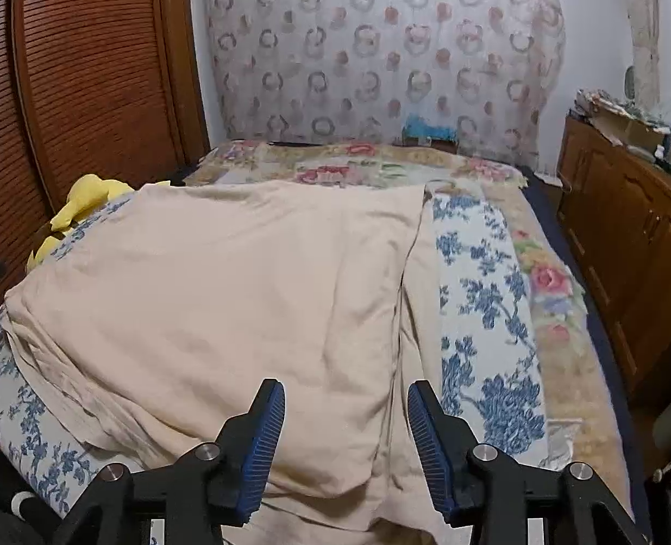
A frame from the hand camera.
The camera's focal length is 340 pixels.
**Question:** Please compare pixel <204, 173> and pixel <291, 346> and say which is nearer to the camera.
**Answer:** pixel <291, 346>

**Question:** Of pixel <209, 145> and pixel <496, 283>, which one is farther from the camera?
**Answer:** pixel <209, 145>

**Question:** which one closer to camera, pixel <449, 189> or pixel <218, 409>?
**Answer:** pixel <218, 409>

